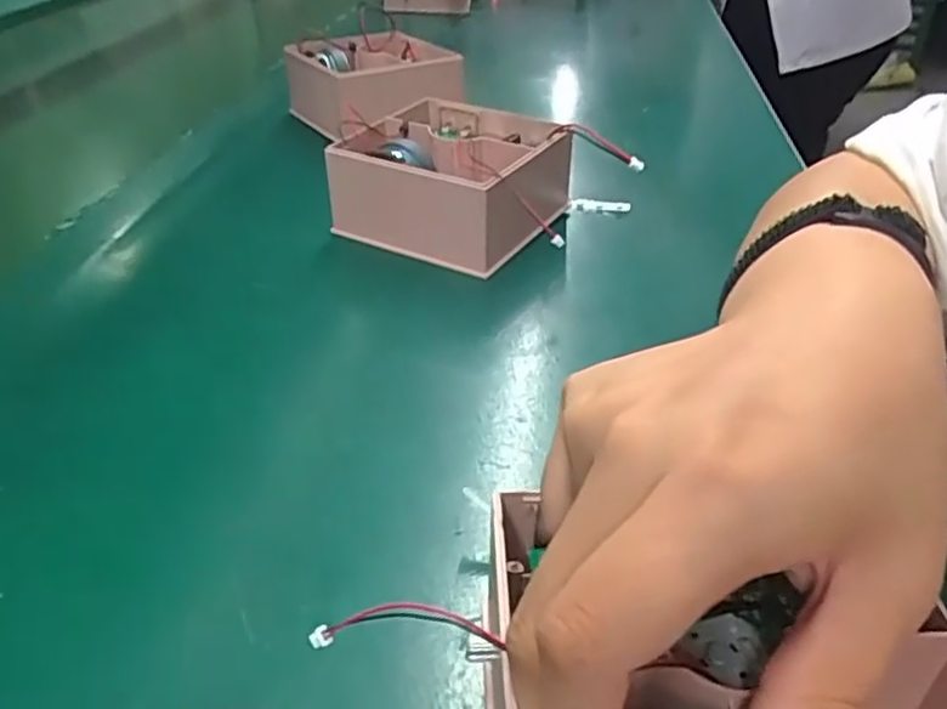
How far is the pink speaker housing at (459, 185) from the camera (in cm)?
43.2
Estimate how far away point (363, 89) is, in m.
0.560
